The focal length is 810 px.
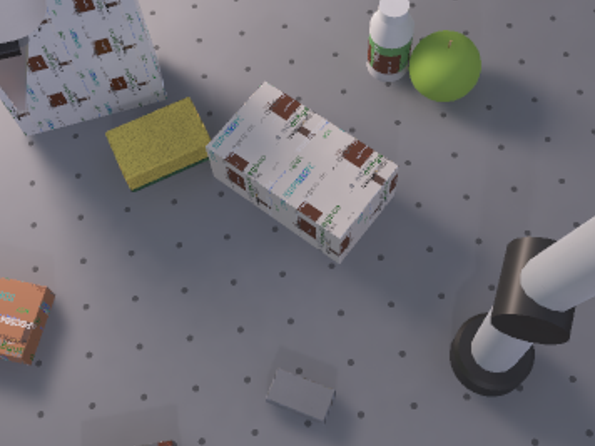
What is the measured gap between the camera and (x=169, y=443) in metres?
0.712

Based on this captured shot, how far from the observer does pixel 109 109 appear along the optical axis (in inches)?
34.32

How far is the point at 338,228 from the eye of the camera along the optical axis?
74.5cm

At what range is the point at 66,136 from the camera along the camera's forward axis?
34.34 inches

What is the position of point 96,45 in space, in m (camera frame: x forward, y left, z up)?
(0.773, 0.194, 0.171)

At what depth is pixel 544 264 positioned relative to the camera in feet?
1.726

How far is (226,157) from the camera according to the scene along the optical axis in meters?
0.779

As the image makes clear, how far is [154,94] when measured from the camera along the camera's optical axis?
2.855ft

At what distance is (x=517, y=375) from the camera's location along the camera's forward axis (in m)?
0.717

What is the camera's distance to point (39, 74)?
787 millimetres

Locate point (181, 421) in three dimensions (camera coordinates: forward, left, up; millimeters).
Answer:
(745, 108, -184)
